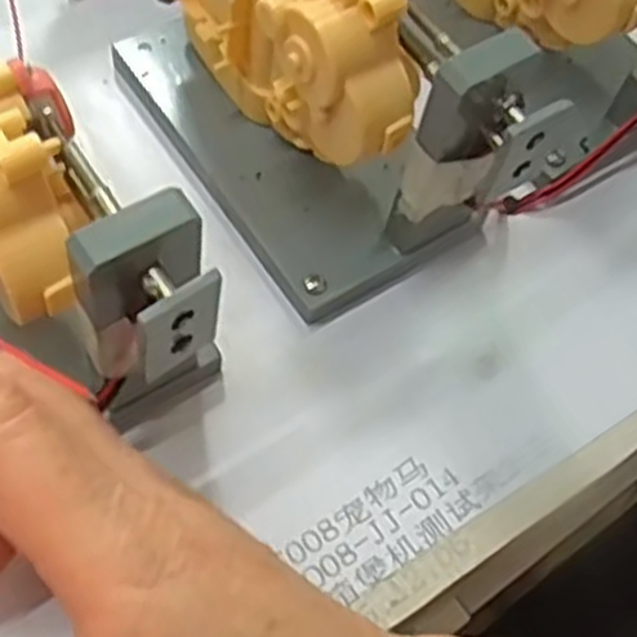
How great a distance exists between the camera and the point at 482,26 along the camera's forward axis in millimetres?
343

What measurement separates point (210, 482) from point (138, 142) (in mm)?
121

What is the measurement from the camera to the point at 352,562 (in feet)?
0.828

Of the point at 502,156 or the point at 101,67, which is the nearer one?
the point at 502,156

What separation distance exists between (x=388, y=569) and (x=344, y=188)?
0.385 ft

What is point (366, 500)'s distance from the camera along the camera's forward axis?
262 millimetres

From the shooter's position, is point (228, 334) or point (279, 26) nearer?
point (279, 26)

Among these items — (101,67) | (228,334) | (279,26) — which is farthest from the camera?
(101,67)

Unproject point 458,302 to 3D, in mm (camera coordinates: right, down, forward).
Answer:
(43, -5, 291)

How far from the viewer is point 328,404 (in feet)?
0.898

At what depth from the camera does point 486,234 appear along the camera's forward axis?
1.015ft

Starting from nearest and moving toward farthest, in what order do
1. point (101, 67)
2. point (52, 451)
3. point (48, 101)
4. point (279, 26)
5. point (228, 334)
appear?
point (52, 451) → point (48, 101) → point (279, 26) → point (228, 334) → point (101, 67)

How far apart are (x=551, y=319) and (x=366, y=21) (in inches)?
4.43

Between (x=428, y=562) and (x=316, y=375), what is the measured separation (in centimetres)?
6.1

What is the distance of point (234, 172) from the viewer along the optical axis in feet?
0.971

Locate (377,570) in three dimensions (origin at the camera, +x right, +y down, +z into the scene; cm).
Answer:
(1.5, 6.7, 25.3)

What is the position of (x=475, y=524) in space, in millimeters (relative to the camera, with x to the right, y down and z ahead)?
(43, 56, 262)

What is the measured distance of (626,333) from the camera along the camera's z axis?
300 mm

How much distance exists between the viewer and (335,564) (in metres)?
0.252

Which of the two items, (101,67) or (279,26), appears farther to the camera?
(101,67)

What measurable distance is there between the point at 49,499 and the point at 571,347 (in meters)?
0.178

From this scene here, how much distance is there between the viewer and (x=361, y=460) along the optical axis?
0.267 m
